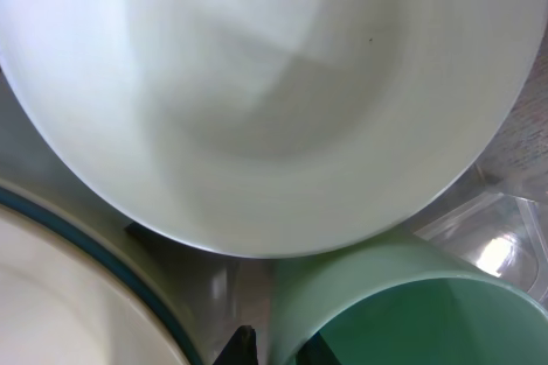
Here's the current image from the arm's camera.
**Would you say my fingertips are to the left of the blue-rimmed plate at (0, 304)?**
No.

**Assuming the blue-rimmed plate at (0, 304) stays put, should the white bowl at (257, 106) be carried down or up in the picture to reach it?**
down

**Moving the white bowl at (257, 106) horizontally to reach the blue-rimmed plate at (0, 304): right or left?**
left

